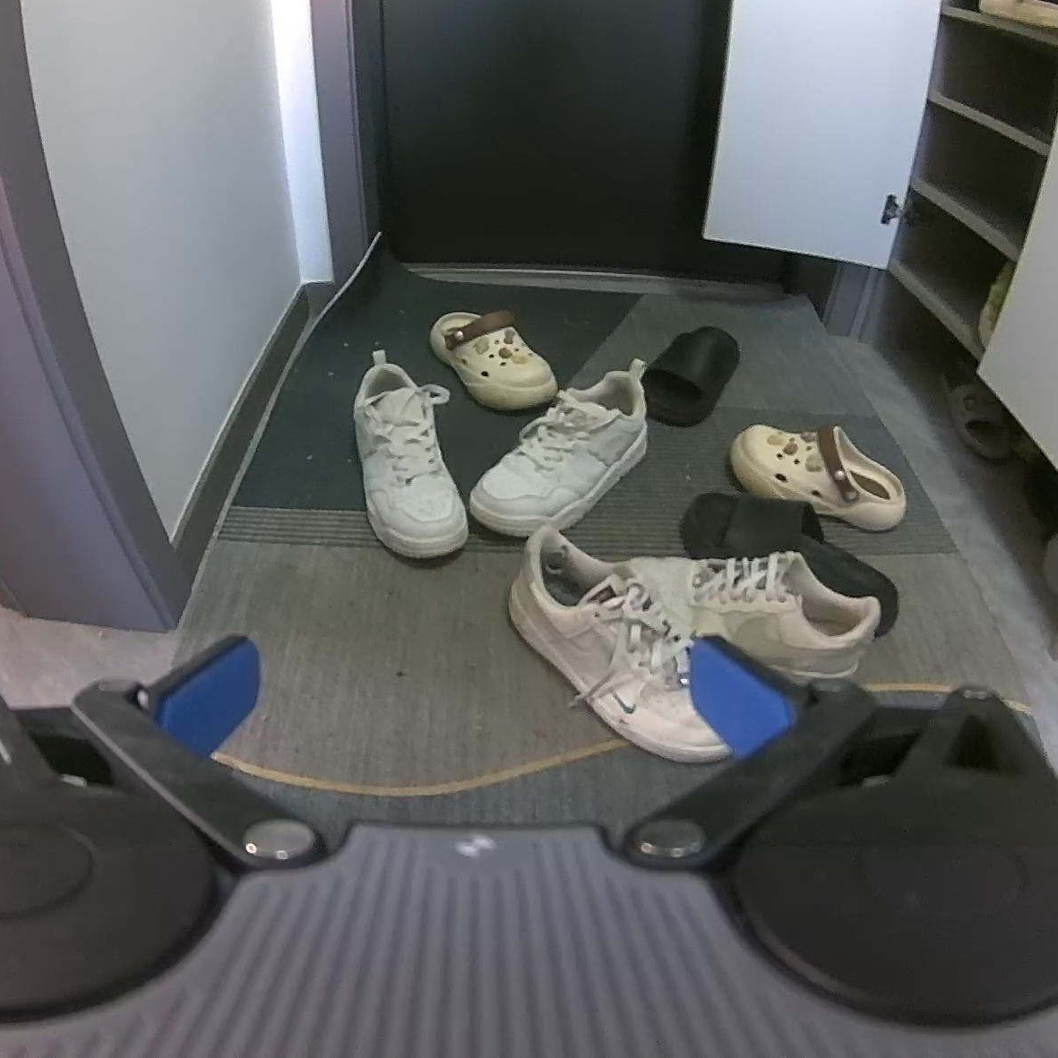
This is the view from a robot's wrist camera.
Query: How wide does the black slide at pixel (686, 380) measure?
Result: ~108 millimeters
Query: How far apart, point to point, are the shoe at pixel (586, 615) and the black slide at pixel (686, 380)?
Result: ~501 millimeters
